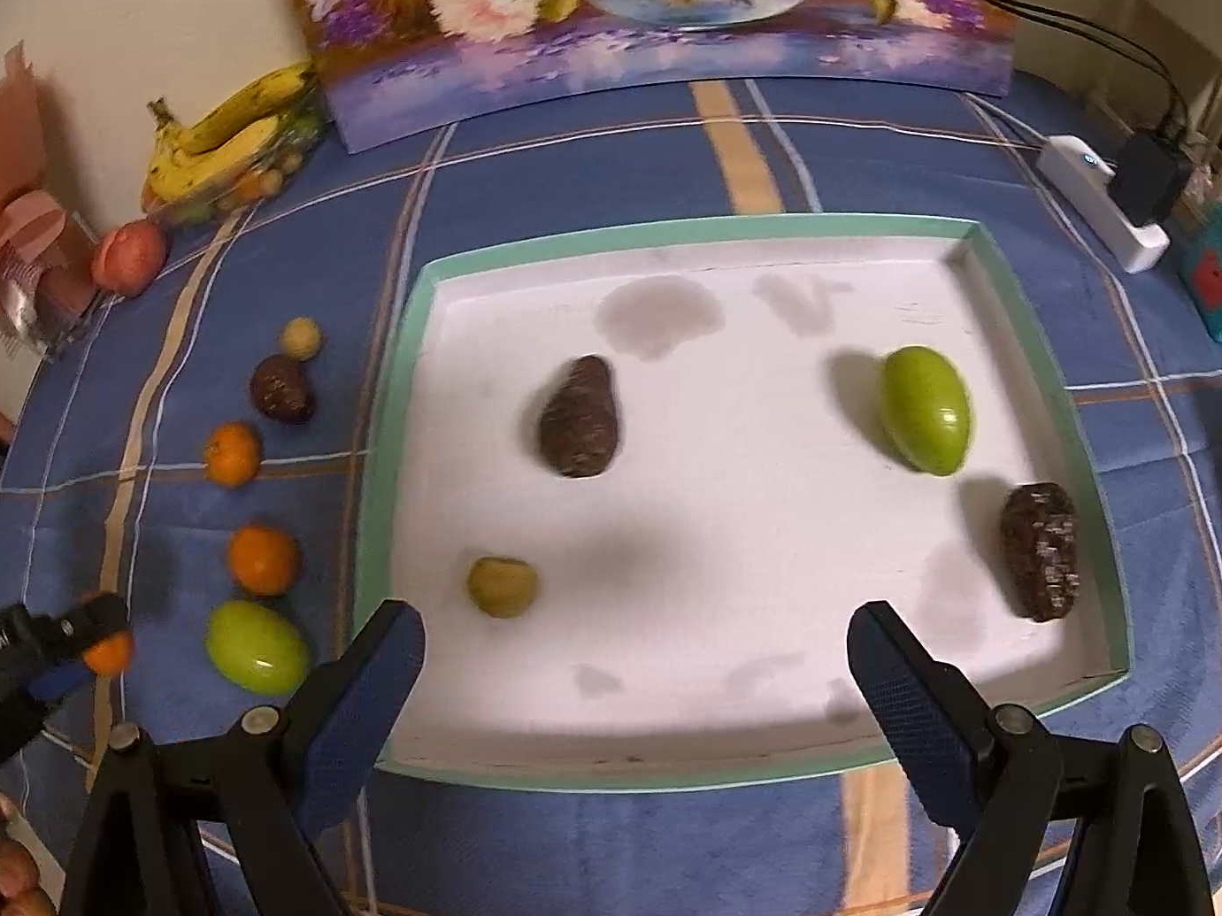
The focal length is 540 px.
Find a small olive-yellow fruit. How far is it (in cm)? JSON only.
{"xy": [502, 586], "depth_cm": 18.3}
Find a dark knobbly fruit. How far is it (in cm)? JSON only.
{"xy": [1039, 550], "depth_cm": 15.6}
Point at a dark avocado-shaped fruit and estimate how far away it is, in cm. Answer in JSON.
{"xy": [580, 418], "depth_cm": 19.5}
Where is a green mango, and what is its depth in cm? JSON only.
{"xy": [925, 411], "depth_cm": 18.1}
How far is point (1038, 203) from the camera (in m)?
0.263
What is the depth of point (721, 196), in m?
0.272
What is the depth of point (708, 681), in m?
0.181
